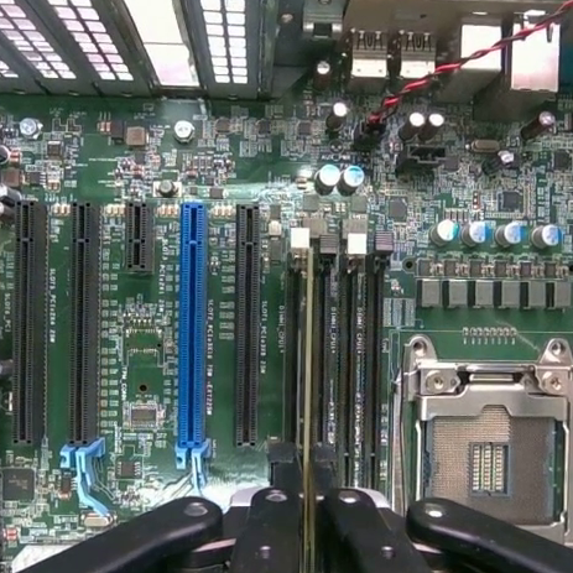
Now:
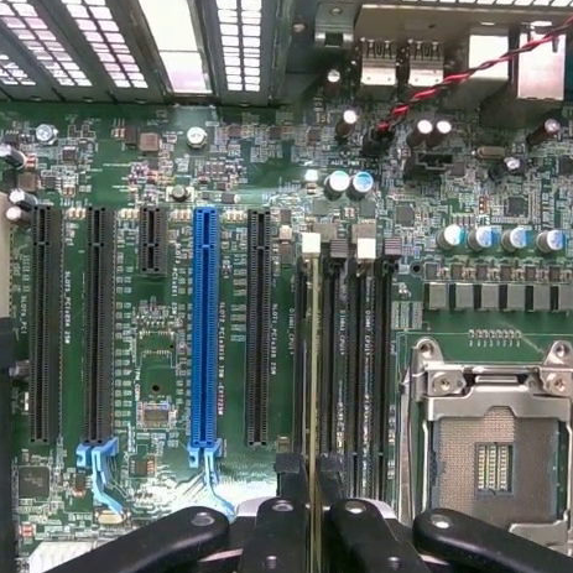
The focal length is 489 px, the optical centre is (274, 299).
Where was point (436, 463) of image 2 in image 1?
[429, 464]
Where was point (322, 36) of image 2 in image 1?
[310, 26]
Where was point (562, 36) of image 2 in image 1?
[556, 26]
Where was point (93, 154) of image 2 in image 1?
[78, 148]
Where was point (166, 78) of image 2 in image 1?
[152, 70]
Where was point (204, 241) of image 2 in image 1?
[192, 237]
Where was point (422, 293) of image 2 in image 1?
[415, 290]
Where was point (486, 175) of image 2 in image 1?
[480, 169]
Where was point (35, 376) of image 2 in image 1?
[18, 376]
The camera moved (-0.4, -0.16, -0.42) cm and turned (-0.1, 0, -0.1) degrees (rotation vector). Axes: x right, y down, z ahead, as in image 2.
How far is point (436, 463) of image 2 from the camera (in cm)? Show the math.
Match in image 1: (429, 464)
Lens distortion: small
Without the rotation = (429, 464) rotated by (0.1, 0, 0.1) degrees = (429, 463)
Shift in x = 429 - 436 = -7 px, too small to triangulate
Depth ≈ 19.4 cm
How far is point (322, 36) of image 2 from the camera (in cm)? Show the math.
Match in image 1: (310, 26)
Lens distortion: small
Without the rotation = (310, 26) rotated by (0.1, 0, 0.1) degrees = (311, 25)
Shift in x = 311 - 322 = -11 px
Pixels from centre = 311 - 274 = 37 px
Depth = (focal length * move right - pixels from centre * move ahead) / shift = (489 * (-0.4) - 37 * (-0.42)) / (-11) = (-195.6 - (-15.54)) / (-11) = -180.06 / (-11) = 16.4 cm
